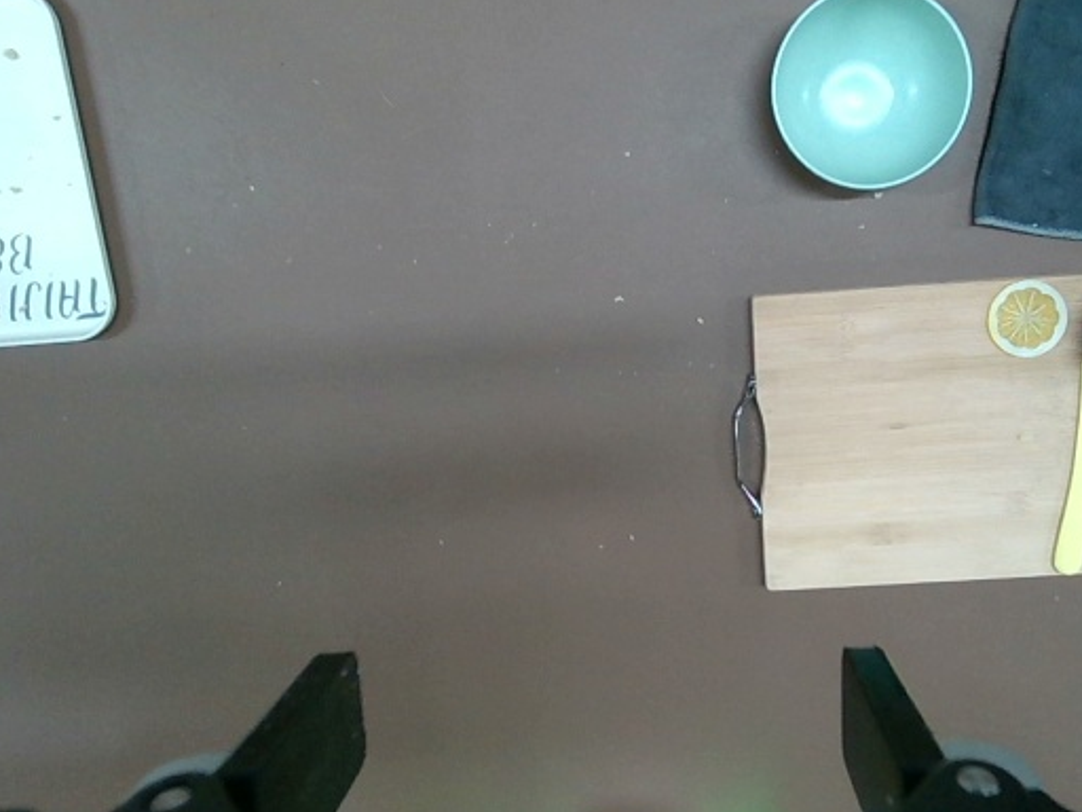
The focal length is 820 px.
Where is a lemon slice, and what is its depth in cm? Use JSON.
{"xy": [1025, 320], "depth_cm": 61.0}
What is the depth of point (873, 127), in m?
0.586
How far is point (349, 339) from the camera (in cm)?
63.6
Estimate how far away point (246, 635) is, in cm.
68.5
